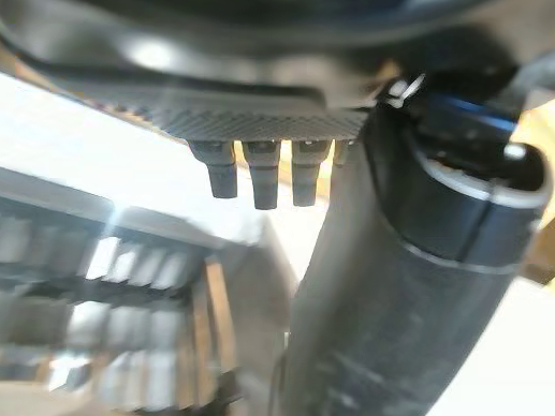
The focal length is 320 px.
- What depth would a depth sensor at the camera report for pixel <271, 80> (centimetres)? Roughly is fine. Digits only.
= 6
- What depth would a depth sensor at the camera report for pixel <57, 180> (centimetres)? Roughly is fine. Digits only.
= 28
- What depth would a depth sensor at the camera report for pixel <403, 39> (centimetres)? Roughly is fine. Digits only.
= 5
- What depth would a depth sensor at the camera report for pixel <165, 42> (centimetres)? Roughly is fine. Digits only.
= 5
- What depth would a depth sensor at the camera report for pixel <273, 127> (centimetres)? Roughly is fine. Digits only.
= 8
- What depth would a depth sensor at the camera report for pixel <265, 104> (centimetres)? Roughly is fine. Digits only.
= 6
